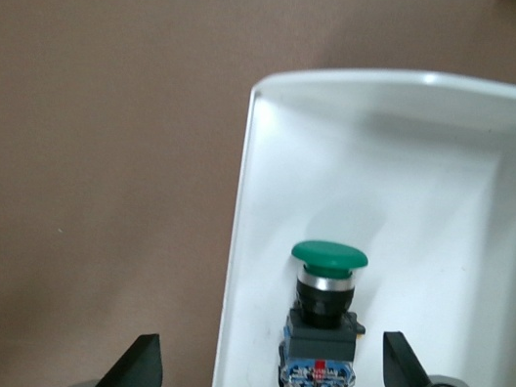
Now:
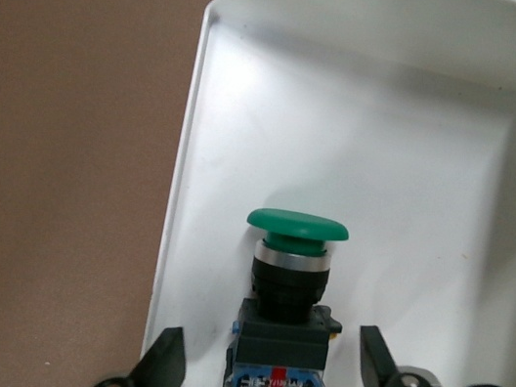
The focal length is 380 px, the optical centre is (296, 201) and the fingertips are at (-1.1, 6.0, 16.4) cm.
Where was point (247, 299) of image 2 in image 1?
[293, 309]
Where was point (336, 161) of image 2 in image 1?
[356, 200]
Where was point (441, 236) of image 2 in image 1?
[442, 254]
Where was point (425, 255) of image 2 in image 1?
[430, 269]
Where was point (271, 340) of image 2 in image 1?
[313, 341]
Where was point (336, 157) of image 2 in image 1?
[356, 196]
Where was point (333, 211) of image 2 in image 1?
[355, 238]
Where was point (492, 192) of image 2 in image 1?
[484, 216]
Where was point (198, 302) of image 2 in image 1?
[256, 312]
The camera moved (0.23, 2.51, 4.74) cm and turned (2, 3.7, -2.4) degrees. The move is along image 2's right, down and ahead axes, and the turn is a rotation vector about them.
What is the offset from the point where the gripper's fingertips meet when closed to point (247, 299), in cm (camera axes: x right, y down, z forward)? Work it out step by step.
Match in image 1: (293, 309)
Lens distortion: small
Without the rotation = (293, 309) rotated by (-2, -3.7, 2.4) degrees = (263, 323)
Shift in y = 323 - 299 = 24 px
Pixels from centre = 323 - 201 = 122 px
Depth = (focal length * move down - pixels from centre * move ahead) / shift = (380 * 2.51 - 122 * 4.74) / 24 = (953.8 - 578.28) / 24 = 375.52 / 24 = 15.6 cm
Right of the camera = (x - centre x) * depth / focal length = (247 - 296) * 15.6 / 380 = -2.0 cm
Down from the camera = (y - centre y) * depth / focal length = (299 - 201) * 15.6 / 380 = 4.0 cm
Offset = (right, down, depth) - fingertips = (-2.0, 4.0, 15.6) - (-1.1, 6.0, 16.4) = (-0.9, -2.0, -0.8) cm
Between the fingers? no
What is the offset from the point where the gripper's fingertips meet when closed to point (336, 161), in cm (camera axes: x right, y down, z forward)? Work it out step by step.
Match in image 1: (356, 200)
Lens distortion: small
Without the rotation = (356, 200) rotated by (-2, -3.7, 2.4) degrees = (331, 215)
Shift in y = 215 - 161 = 54 px
Pixels from centre = 215 - 201 = 14 px
Depth = (focal length * move down - pixels from centre * move ahead) / shift = (380 * 2.51 - 14 * 4.74) / 54 = (953.8 - 66.36) / 54 = 887.44 / 54 = 16.4 cm
Right of the camera = (x - centre x) * depth / focal length = (336 - 296) * 16.4 / 380 = 1.7 cm
Down from the camera = (y - centre y) * depth / focal length = (161 - 201) * 16.4 / 380 = -1.7 cm
Offset = (right, down, depth) - fingertips = (1.7, -1.7, 16.4) - (-1.1, 6.0, 16.4) = (2.8, -7.7, 0.0) cm
Between the fingers? no
